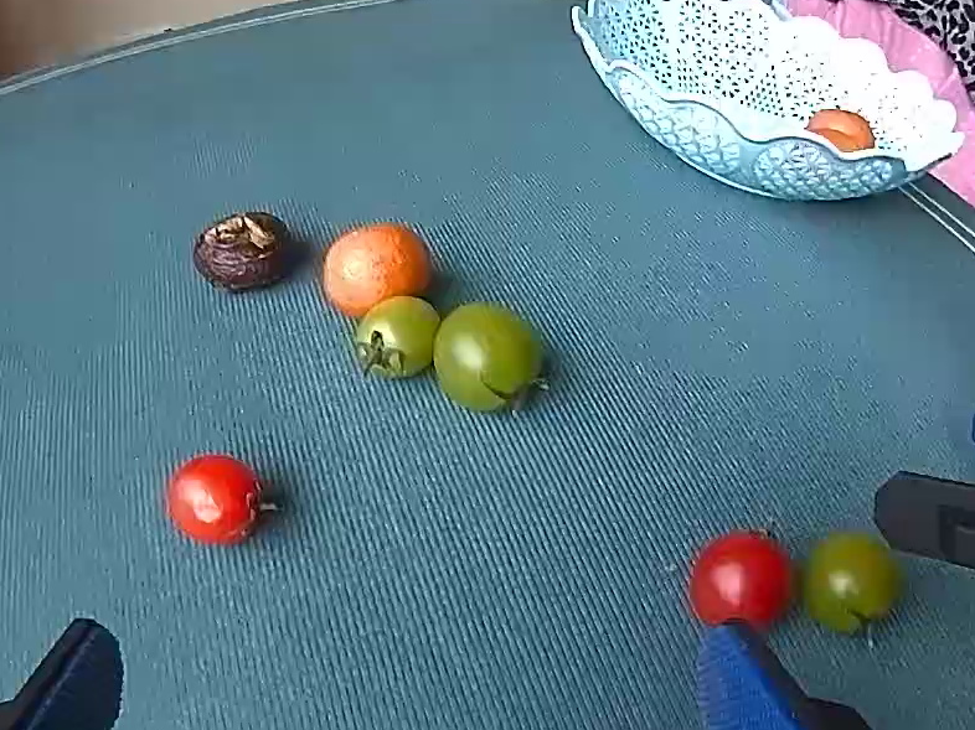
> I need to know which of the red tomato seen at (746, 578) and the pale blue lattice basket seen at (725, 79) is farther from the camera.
The pale blue lattice basket.
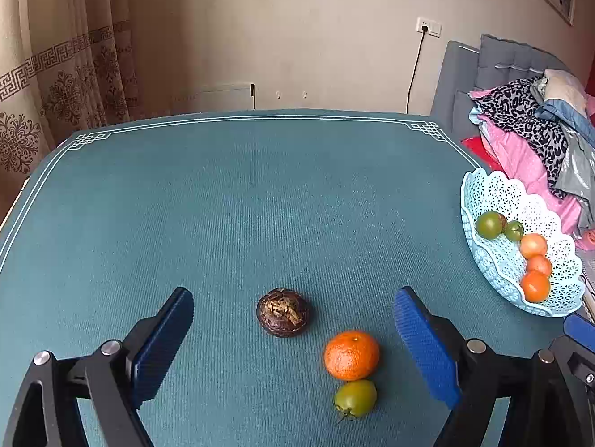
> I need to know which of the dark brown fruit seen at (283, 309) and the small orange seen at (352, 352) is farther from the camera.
The dark brown fruit.
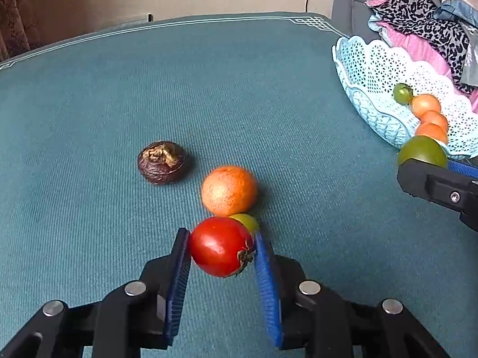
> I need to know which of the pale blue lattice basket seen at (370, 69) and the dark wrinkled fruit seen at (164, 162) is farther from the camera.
The pale blue lattice basket.
